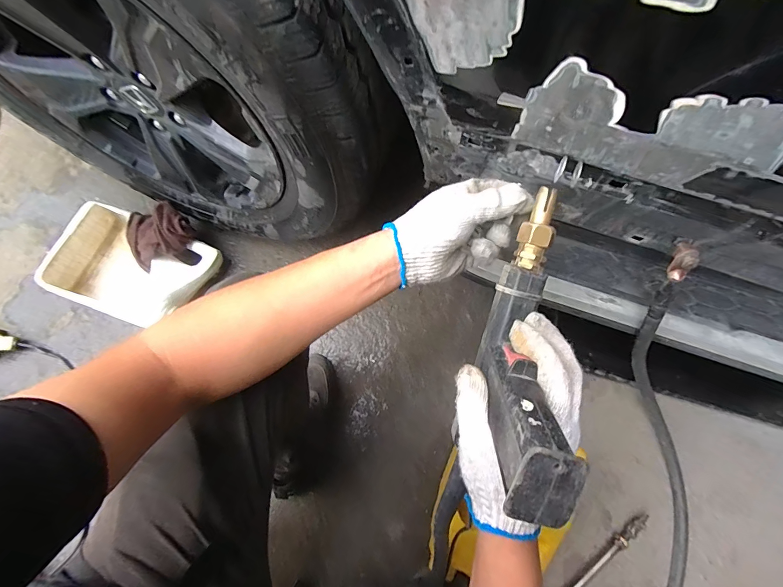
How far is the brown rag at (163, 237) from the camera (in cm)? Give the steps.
Edge pixels: (166, 202), (180, 261)
Actual size ≈ 12.6 cm
Size in the image = √((180 − 166)² + (261 − 202)²) = 61 px
Focal length ≈ 360 px
Distance from the camera = focal length × actual size / size in the image = 360 × 12.6 / 61 = 74.4 cm
